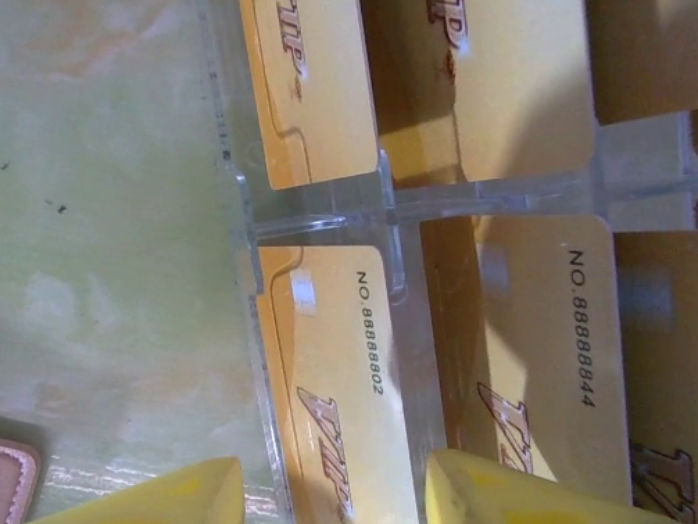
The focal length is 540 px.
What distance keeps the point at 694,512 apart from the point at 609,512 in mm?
29

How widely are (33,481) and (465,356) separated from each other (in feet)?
0.386

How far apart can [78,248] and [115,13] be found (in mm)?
60

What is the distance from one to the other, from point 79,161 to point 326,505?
0.350 feet

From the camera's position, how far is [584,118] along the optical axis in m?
0.076

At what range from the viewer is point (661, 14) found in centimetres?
7.7

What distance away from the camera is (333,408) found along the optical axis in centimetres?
12.1

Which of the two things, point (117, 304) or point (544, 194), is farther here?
point (117, 304)

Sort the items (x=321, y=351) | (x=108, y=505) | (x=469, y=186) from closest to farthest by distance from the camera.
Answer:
(x=108, y=505) < (x=469, y=186) < (x=321, y=351)

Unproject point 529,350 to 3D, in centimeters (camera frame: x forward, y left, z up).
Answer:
(9.6, -3.1, -1.5)

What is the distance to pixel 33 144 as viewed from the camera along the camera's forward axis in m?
0.131

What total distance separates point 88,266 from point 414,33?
0.320 feet

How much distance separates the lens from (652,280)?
85 millimetres

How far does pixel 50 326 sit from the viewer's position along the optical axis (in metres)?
0.137

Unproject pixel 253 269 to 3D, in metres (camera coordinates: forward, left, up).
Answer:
(0.144, 0.026, -0.002)

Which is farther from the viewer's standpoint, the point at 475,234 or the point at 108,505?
the point at 475,234

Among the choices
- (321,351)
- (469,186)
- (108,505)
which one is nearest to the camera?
(108,505)

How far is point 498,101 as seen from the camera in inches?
3.49

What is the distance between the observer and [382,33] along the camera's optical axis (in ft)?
0.366

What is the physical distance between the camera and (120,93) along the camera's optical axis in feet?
0.438

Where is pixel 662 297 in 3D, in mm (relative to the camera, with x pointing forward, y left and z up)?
(84, -48, -5)

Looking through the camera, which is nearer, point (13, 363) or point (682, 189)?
point (682, 189)
